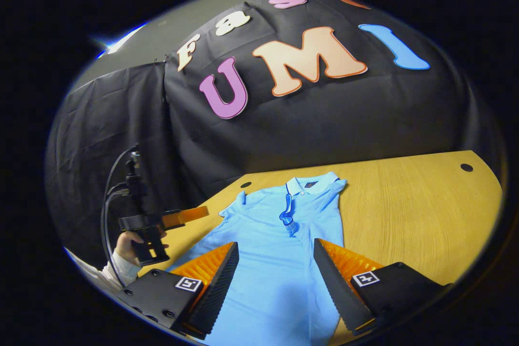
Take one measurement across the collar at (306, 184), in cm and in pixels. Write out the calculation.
Real size ≈ 15.5 cm
Endpoints: (286, 188), (336, 180)
Apparent size = √((336 - 286)² + (188 - 180)²) = 51 px
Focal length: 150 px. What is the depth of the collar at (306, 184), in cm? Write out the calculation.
Depth = focal length · real size / apparent size = 150 · 15.5 / 51 = 45.6 cm
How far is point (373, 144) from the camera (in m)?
0.44
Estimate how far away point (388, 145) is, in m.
0.41
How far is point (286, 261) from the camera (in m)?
0.22
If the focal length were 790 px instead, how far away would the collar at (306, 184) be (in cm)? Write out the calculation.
Depth = focal length · real size / apparent size = 790 · 15.5 / 51 = 240.1 cm
